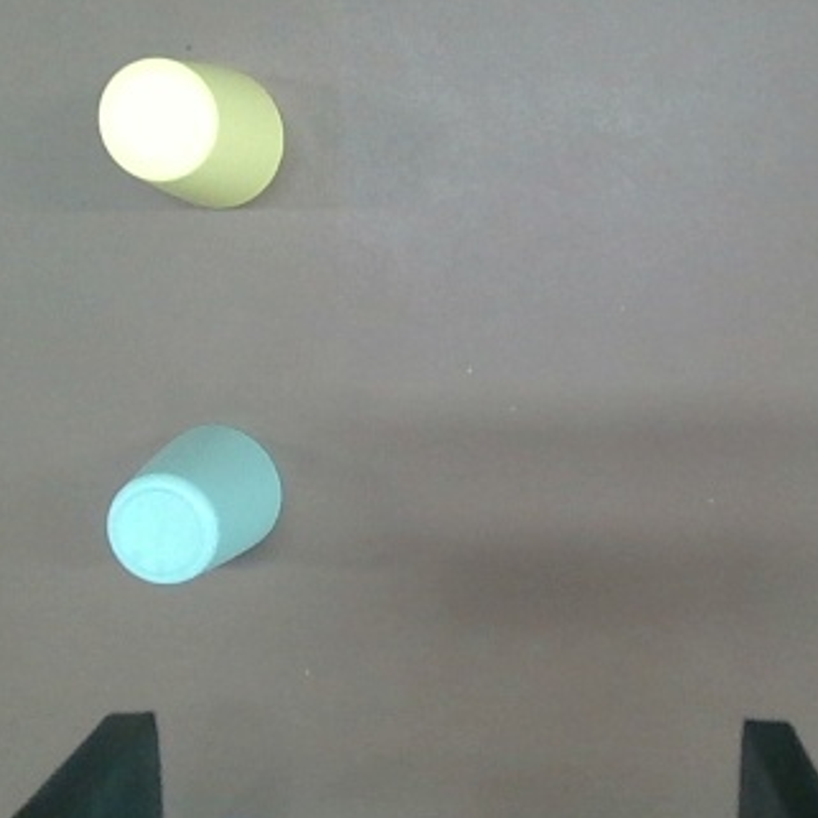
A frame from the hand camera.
side-to-side offset of the small yellow plastic cup at 189,126 from fingertips
Report lengths in cm. Positive means right.
=> -14
how far to the blue cup at 200,505 from the fingertips
Report lengths in cm.
=> 35
How far should I advance the hand so its fingertips are level with the small yellow plastic cup at 189,126? Report lengths in cm.
=> 30
